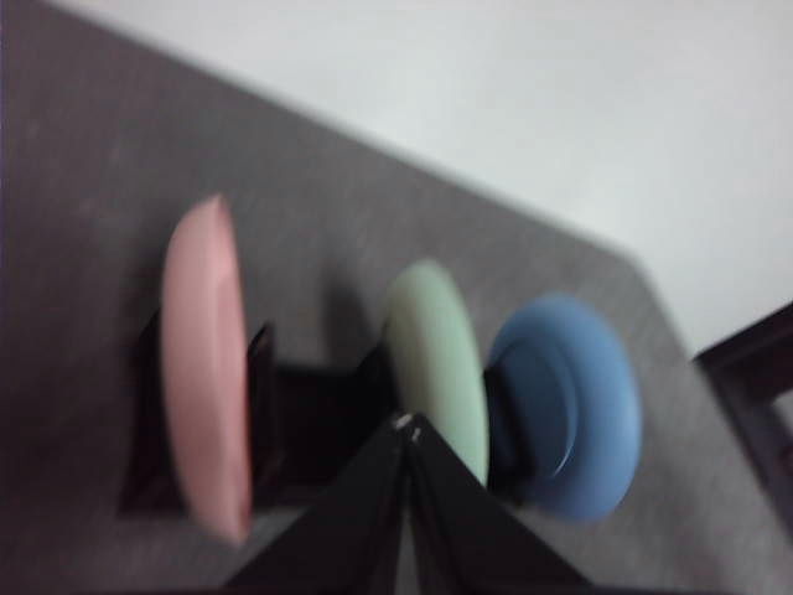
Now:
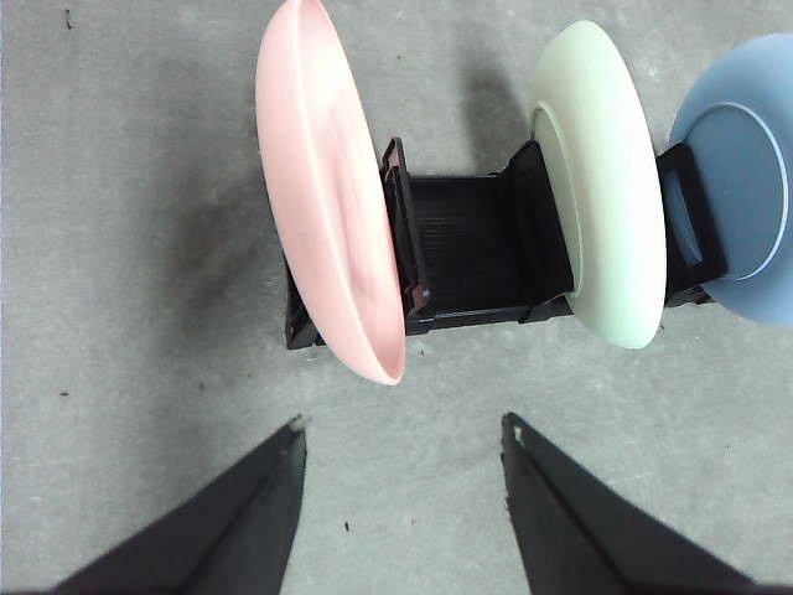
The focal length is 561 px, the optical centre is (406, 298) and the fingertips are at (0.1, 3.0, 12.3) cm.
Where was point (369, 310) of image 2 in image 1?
[226, 466]
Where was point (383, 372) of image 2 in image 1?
[233, 524]
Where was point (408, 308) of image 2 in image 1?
[258, 475]
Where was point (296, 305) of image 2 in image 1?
[141, 463]
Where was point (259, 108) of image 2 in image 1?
[170, 272]
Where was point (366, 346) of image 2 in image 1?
[224, 494]
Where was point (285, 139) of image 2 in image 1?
[192, 296]
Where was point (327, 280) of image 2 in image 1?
[205, 419]
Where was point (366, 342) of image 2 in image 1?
[224, 491]
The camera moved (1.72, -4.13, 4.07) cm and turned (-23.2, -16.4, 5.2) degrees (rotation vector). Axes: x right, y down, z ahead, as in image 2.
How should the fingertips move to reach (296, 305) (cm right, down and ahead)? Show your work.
Same point in image 1: (141, 463)
Lens distortion: small
With the camera's turn undone = (141, 463) rotated by (23.2, 16.4, -5.2) degrees = (330, 240)
Parallax in y = 240 - 305 = -65 px
Pixels from centre = 240 - 298 = -58 px
Depth = (focal length · move down - pixels from centre · move ahead) / parallax = (561 · (-4.13) - (-58) · 4.07) / (-65) = (-2316.93 - (-236.06)) / (-65) = -2080.87 / (-65) = 32.0 cm
Right of the camera = (x - centre x) · depth / focal length = (296 - 406) · 32.0 / 561 = -6.3 cm
Down from the camera = (y - centre y) · depth / focal length = (305 - 298) · 32.0 / 561 = 0.4 cm
From the fingertips = (right, down, depth) - fingertips = (-6.3, 0.4, 32.0) - (0.1, 3.0, 12.3) = (-6.4, -2.6, 19.7) cm
Between the fingers? no
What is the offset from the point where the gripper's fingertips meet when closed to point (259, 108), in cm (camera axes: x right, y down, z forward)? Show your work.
Same point in image 1: (170, 272)
Lens distortion: small
With the camera's turn undone = (170, 272) rotated by (23.2, 16.4, -5.2) degrees = (319, 53)
Parallax in x = 319 - 259 = 60 px
Pixels from centre = 319 - 406 = -87 px
Depth = (focal length · move right - pixels from centre · move ahead) / parallax = (561 · 1.72 - (-87) · 4.07) / 60 = (964.92 - (-354.09)) / 60 = 1319.01 / 60 = 22.0 cm
Right of the camera = (x - centre x) · depth / focal length = (259 - 406) · 22.0 / 561 = -5.8 cm
Down from the camera = (y - centre y) · depth / focal length = (108 - 298) · 22.0 / 561 = -7.5 cm
From the fingertips = (right, down, depth) - fingertips = (-5.8, -7.5, 22.0) - (0.1, 3.0, 12.3) = (-5.9, -10.5, 9.7) cm
Between the fingers? no
